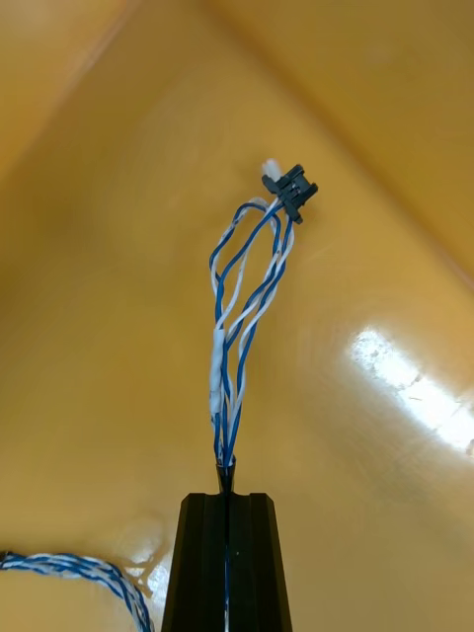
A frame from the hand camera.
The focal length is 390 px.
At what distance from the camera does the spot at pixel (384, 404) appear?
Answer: 131 millimeters.
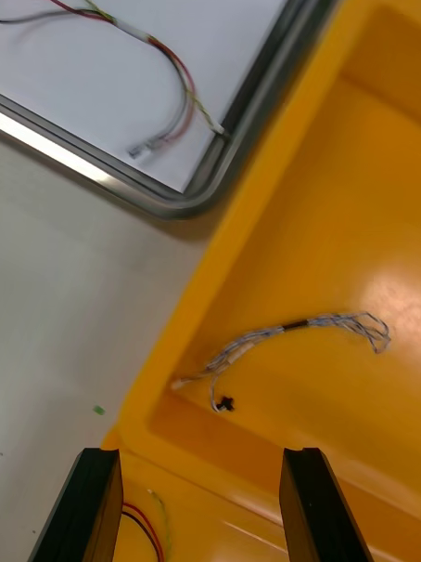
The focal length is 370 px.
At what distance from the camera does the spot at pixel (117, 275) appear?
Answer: 268 millimeters.
